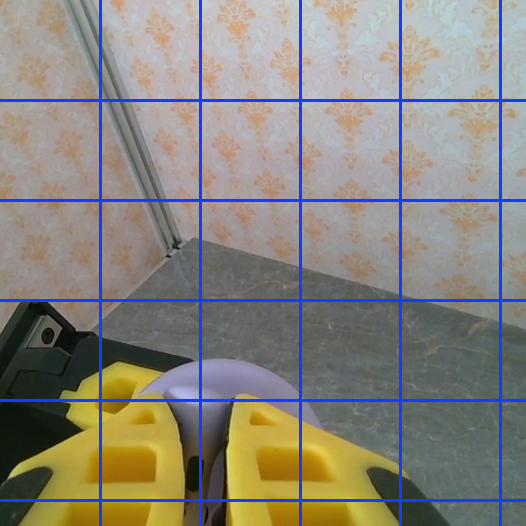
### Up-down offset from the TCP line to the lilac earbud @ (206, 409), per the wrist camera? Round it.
up 1 cm

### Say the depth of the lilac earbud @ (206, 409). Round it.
approximately 8 cm

